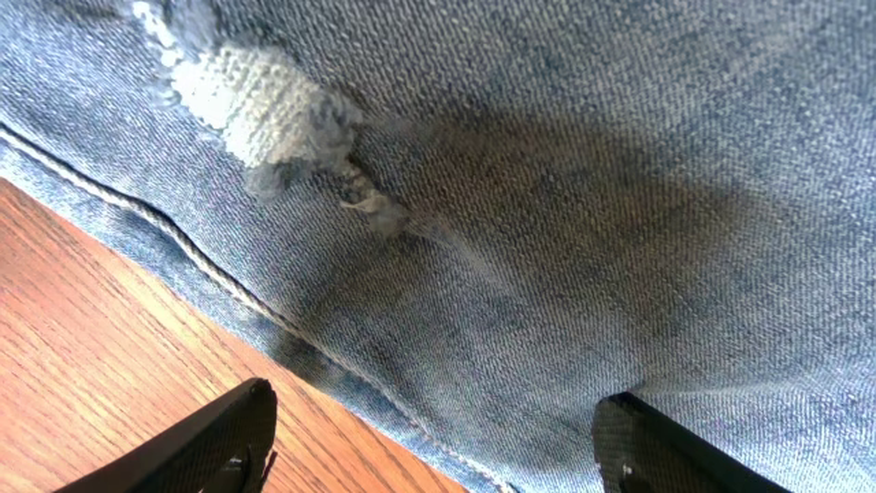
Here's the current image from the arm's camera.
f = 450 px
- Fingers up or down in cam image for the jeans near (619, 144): up
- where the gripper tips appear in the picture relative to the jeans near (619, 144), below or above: below
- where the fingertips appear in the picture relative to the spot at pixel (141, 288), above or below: below
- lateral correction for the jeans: right 2.7 cm
